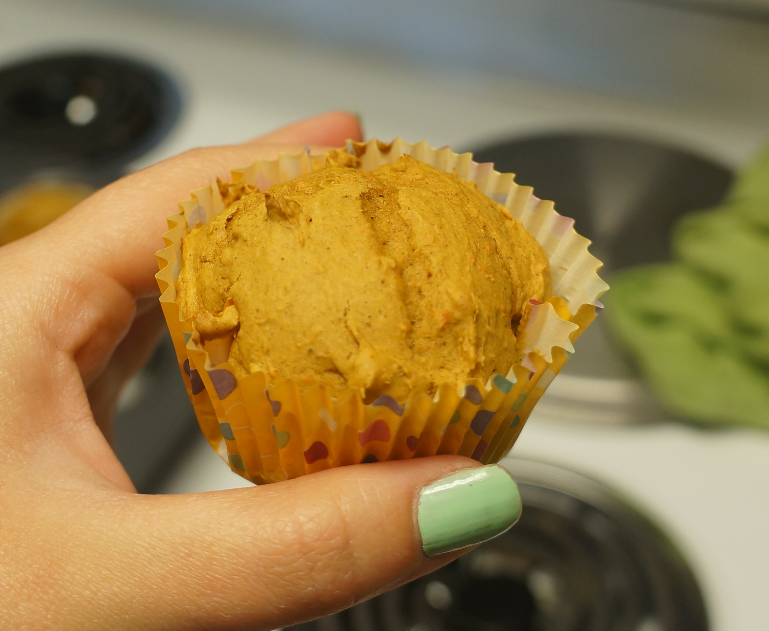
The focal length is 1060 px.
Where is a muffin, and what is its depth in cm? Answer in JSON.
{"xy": [369, 308], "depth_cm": 15.6}
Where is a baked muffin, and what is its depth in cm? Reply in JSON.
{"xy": [364, 279], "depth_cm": 15.8}
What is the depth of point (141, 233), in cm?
19.9
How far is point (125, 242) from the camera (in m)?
0.197
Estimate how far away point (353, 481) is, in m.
0.158
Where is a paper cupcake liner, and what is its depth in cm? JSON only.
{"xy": [381, 425], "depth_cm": 15.8}
